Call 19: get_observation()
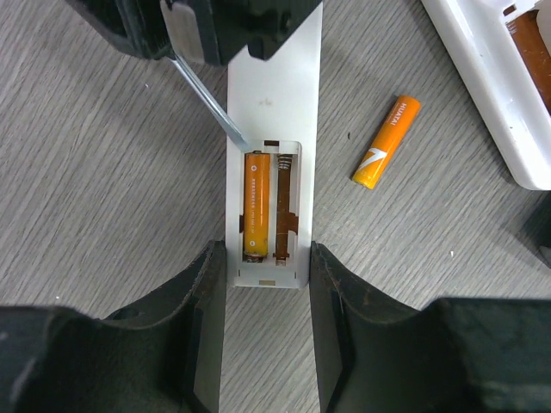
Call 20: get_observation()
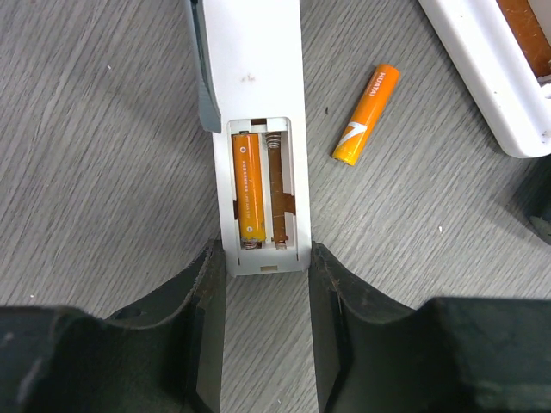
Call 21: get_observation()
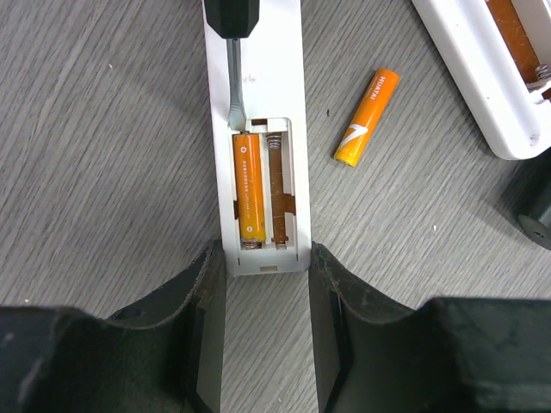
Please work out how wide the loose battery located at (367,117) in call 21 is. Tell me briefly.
roughly 1.0 centimeters
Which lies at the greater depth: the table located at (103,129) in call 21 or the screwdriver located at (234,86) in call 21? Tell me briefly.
The table is further.
